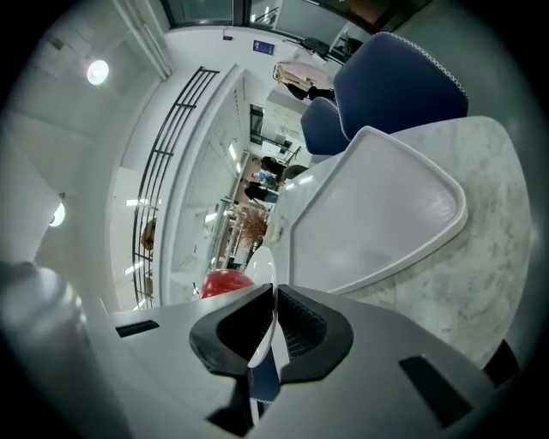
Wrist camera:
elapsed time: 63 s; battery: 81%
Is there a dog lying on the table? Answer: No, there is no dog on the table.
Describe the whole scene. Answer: A wide, round-edged view looks past a gripper with dark fingers toward a marble-patterned table holding a pale tray, with a red rounded object near the fingertips. Dark blue chairs stand by the table, and behind them is a bright white room with ceiling lights, a black metal rack and some clutter in the distance.
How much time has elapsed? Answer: 63 seconds
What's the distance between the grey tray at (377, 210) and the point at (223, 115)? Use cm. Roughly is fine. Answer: 364 centimeters.
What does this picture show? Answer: A gripper is held near a marble-patterned table with a pale tray on it, a red object nearby, and blue chairs behind.
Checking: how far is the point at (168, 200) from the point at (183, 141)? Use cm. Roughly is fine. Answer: 123 centimeters.
